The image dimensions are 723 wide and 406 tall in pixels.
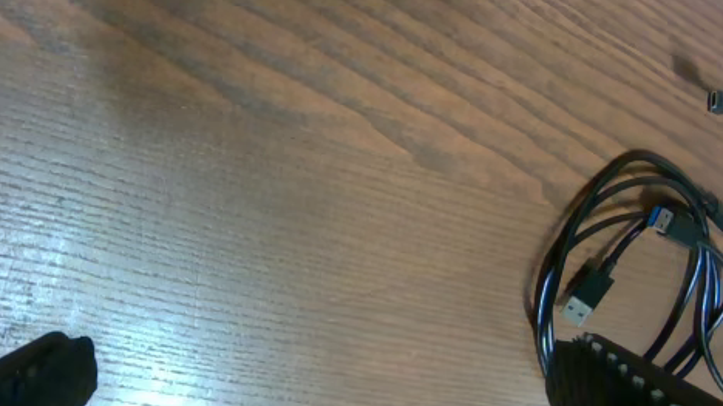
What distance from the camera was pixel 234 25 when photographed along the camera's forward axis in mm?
192

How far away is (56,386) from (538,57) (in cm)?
24.0

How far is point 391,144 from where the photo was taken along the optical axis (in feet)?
0.76

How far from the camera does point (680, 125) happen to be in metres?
0.30

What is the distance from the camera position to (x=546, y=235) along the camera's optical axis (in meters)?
0.28

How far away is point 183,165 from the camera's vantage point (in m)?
0.20

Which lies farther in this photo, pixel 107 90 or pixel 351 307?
pixel 351 307

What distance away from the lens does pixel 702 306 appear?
1.121ft

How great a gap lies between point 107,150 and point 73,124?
1.5 centimetres

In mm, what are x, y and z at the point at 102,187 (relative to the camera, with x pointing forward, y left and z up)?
(188, 101, 6)

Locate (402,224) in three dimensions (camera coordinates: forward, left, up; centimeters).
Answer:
(24.5, -1.9, -1.0)

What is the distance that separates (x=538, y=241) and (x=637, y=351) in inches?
4.91

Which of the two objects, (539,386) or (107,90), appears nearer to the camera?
(107,90)

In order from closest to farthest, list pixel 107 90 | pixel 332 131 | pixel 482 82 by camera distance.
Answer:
pixel 107 90
pixel 332 131
pixel 482 82

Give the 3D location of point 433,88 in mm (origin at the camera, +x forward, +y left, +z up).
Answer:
(232, -33, 53)

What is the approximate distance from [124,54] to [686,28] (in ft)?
0.95

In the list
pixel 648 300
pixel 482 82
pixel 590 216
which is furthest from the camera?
pixel 648 300

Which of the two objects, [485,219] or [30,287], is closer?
[30,287]

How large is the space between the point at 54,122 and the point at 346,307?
0.491ft

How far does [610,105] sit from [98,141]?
25.3 centimetres

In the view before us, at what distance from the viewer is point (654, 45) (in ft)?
0.91

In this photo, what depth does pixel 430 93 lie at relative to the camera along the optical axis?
0.23m

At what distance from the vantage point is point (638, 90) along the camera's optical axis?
281mm
